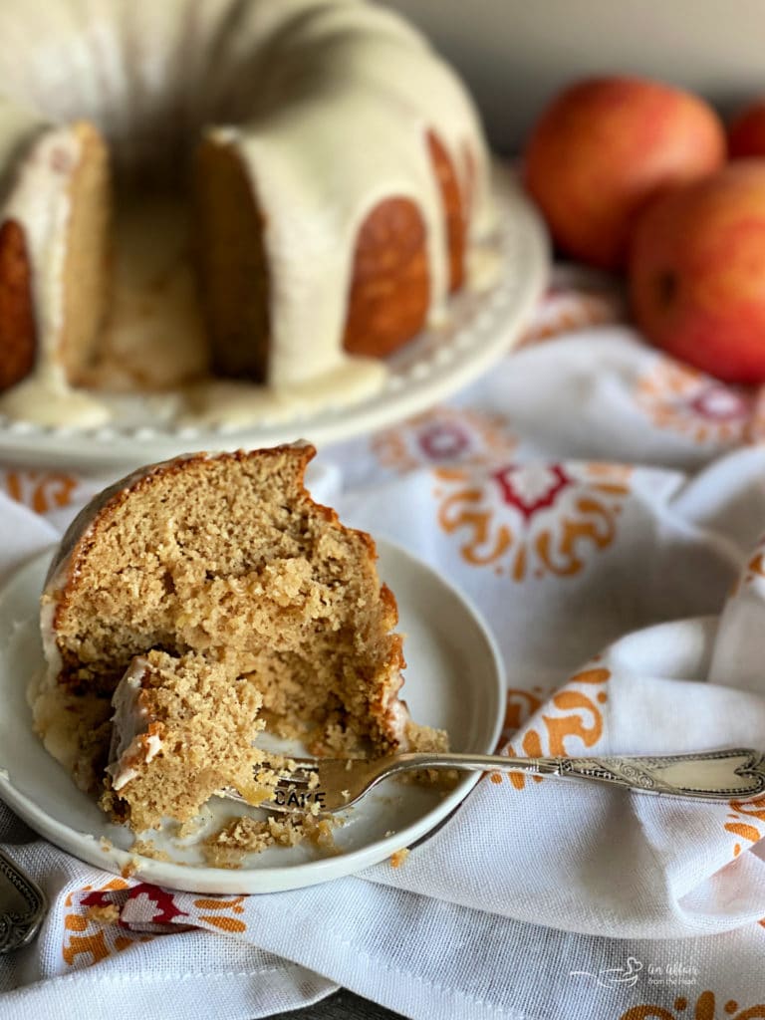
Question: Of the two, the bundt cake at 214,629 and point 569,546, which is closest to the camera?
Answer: the bundt cake at 214,629

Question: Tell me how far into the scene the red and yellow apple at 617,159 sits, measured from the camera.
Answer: 0.692 meters

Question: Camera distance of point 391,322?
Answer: 0.626 meters

